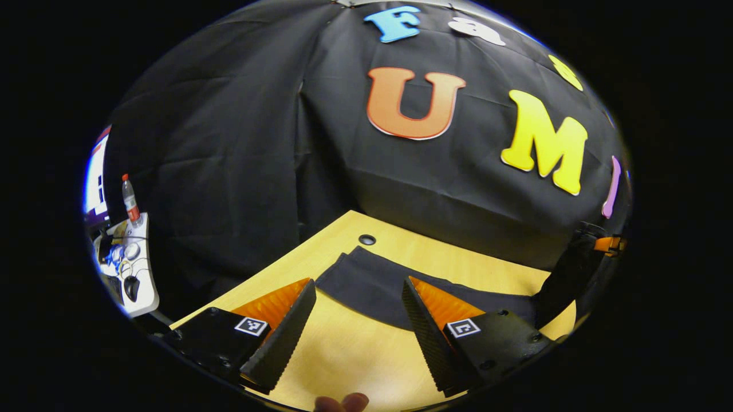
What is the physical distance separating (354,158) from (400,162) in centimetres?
16.0

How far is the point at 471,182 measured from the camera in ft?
1.568

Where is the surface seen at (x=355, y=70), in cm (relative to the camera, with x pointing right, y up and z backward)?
(-3.3, 56.1, -47.3)

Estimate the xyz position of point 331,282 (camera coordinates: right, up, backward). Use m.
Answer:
(-0.072, -0.179, -0.358)

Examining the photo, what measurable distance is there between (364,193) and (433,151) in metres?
0.292

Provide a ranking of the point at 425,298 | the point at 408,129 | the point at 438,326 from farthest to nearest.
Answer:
the point at 408,129, the point at 425,298, the point at 438,326

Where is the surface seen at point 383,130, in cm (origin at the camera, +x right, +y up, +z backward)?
(6.0, 28.2, -53.3)

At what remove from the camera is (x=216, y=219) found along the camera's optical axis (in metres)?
0.562

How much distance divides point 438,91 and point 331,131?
394 millimetres

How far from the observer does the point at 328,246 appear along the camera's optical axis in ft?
1.641

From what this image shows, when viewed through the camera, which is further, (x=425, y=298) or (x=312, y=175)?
(x=312, y=175)

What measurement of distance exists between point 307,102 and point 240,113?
25.8 centimetres

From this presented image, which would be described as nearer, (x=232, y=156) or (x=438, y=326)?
(x=438, y=326)

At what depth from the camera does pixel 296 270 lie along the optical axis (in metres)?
0.390

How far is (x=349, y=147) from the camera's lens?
59.9cm

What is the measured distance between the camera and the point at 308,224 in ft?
2.657

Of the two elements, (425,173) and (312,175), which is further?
(312,175)

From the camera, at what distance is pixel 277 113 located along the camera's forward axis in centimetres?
53.3

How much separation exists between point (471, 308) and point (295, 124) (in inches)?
29.92

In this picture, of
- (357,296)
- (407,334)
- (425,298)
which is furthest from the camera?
(357,296)

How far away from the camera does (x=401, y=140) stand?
525mm

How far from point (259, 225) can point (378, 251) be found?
0.527 metres

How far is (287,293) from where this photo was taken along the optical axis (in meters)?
0.110
